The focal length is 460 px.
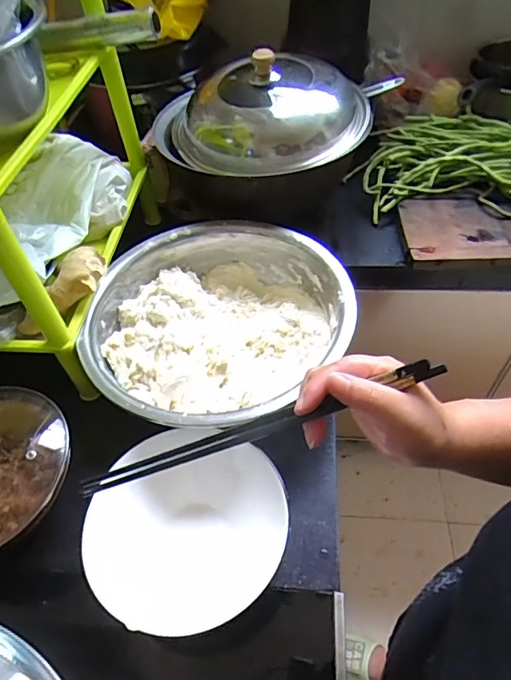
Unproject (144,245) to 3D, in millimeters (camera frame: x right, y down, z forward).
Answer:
(-163, -139, 676)

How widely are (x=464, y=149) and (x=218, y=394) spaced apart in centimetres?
62.9

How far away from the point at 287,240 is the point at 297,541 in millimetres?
402

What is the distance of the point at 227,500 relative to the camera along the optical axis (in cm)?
50.7

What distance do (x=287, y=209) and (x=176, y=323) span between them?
0.305m

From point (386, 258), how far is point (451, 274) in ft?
0.355

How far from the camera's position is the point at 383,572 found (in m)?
1.202

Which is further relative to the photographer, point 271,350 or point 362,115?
point 362,115

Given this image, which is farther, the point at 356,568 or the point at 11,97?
the point at 356,568

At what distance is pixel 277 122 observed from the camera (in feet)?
2.322

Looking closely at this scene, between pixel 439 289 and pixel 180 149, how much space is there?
51.2 centimetres

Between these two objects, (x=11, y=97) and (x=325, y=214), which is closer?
(x=11, y=97)

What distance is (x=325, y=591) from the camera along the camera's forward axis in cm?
46.3

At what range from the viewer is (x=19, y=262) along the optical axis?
46.0 cm

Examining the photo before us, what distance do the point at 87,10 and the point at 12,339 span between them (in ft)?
1.543

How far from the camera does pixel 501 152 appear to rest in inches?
31.54

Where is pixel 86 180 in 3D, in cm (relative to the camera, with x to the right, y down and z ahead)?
(-25.6, -24.2, 70.0)

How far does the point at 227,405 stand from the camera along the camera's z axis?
22.41 inches

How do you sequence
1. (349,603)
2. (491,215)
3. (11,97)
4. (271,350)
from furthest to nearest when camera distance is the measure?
1. (349,603)
2. (491,215)
3. (271,350)
4. (11,97)

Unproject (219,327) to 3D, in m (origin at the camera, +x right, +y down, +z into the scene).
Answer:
(-0.051, -0.017, 0.650)

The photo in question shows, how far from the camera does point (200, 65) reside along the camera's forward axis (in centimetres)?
90.7

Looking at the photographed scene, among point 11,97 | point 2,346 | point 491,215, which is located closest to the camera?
point 11,97

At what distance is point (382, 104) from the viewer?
0.911 metres
